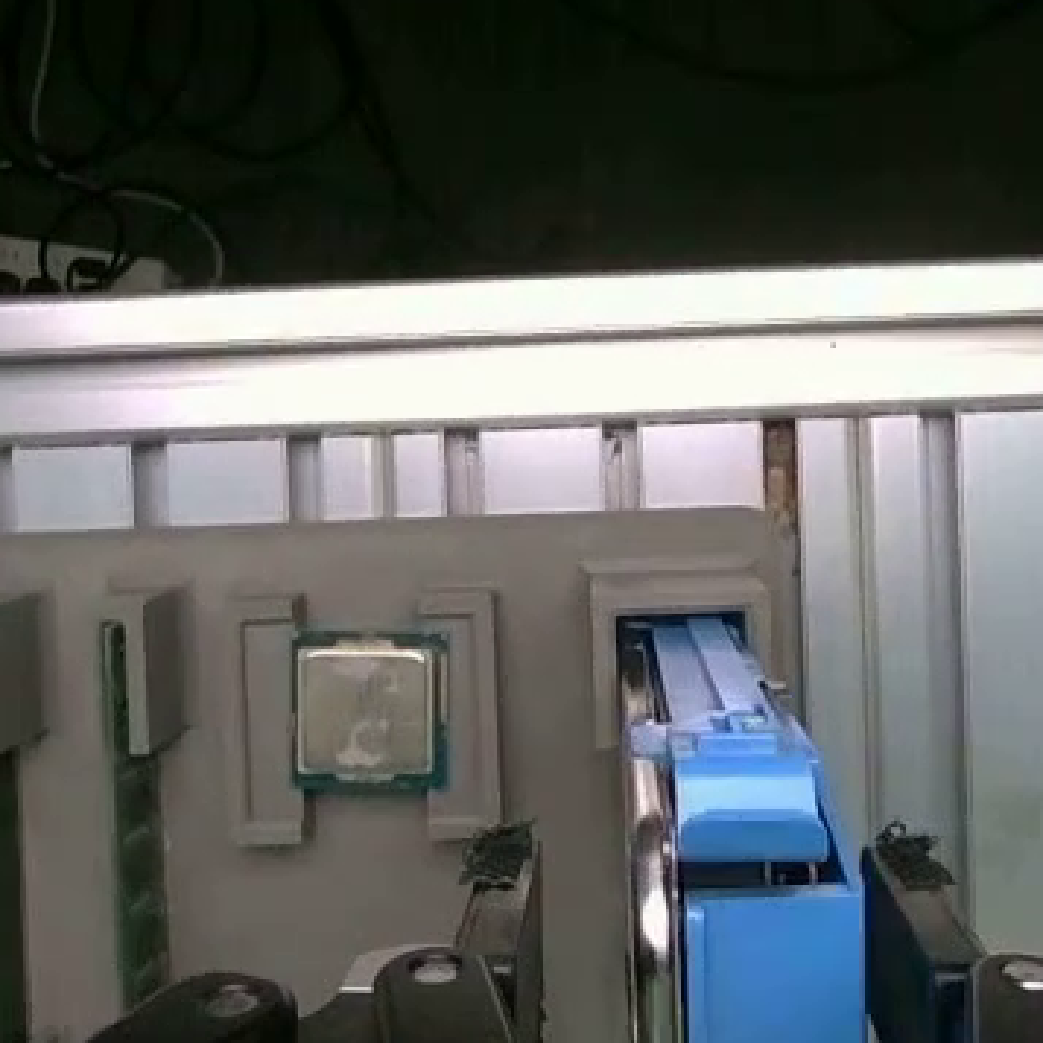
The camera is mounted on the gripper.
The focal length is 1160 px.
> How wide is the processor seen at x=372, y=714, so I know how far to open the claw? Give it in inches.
1.4in
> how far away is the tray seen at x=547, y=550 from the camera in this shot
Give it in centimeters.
28.4cm
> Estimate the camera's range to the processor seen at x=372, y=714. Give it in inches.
10.7in
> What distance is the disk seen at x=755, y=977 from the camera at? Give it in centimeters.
13.2cm
